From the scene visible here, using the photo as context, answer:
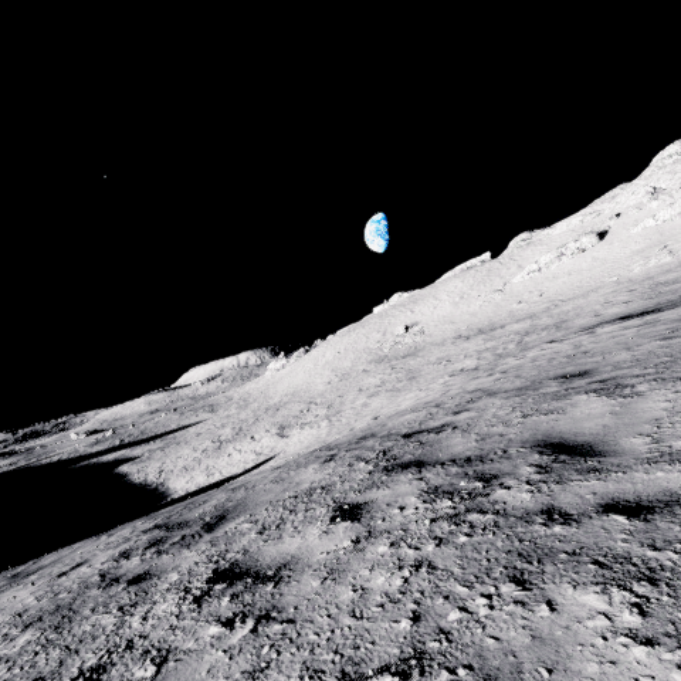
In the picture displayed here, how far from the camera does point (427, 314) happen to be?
7029cm

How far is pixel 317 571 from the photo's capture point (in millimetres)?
2892

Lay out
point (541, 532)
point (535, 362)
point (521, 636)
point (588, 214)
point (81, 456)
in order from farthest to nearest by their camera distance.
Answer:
point (81, 456) → point (588, 214) → point (535, 362) → point (541, 532) → point (521, 636)

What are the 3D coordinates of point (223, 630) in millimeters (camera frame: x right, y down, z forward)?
(-632, 1600, 2545)

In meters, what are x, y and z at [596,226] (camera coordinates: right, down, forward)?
(35.54, -15.72, 59.86)

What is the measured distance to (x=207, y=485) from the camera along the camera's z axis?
3436cm

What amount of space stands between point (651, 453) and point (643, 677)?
2091 millimetres

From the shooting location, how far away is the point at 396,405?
84.4 ft

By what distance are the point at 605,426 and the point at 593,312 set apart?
95.8 feet

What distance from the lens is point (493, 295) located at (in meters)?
62.4

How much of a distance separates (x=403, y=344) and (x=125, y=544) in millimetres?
58088

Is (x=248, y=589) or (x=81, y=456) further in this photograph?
(x=81, y=456)

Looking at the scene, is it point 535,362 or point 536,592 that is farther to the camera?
point 535,362

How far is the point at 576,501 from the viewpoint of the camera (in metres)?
2.60

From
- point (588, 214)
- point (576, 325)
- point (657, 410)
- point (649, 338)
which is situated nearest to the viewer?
point (657, 410)

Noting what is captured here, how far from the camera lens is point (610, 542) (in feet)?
6.70

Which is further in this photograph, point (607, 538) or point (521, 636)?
point (607, 538)

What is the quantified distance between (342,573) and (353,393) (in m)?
42.2

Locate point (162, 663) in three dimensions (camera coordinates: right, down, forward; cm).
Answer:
(-91, 169, 244)

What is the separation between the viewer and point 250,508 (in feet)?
18.8

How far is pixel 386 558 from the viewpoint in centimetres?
273

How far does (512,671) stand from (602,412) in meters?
3.53

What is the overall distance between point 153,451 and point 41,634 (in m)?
64.7
